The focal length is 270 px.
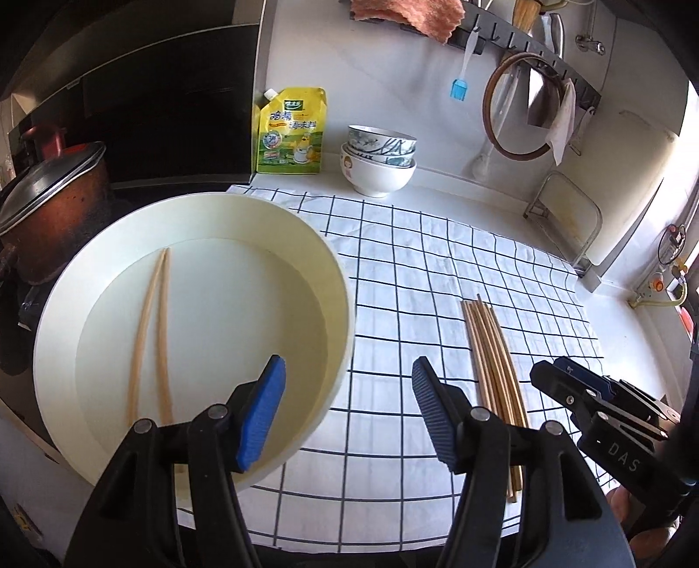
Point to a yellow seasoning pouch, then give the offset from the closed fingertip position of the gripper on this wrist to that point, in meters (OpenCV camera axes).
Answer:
(290, 131), offset (-0.110, -0.340, 0.299)

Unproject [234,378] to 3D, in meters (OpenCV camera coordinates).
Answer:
(-0.090, 0.067, 0.191)

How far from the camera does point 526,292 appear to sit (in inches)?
14.49

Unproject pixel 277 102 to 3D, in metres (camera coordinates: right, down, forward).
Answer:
(-0.133, -0.352, 0.391)

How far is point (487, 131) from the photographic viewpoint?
1.246 feet

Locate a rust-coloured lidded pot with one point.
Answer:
[53, 205]

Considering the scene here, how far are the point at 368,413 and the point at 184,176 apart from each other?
516 mm

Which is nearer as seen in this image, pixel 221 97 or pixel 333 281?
pixel 333 281

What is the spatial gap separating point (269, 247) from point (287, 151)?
0.274 meters

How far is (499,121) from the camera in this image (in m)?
0.415

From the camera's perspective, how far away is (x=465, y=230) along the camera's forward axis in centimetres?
40.9

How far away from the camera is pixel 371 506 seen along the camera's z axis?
0.517 ft

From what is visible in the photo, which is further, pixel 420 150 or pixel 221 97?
pixel 420 150

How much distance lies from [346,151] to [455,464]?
446 mm

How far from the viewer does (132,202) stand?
36.6 cm

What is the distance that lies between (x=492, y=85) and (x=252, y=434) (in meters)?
0.537

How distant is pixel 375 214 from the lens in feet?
1.310

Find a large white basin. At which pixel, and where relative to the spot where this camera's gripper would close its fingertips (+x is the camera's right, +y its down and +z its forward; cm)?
(336,279), offset (-1.0, -4.6, 8.0)

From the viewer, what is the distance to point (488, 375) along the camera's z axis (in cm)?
25.1

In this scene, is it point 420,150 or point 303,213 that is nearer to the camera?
point 303,213
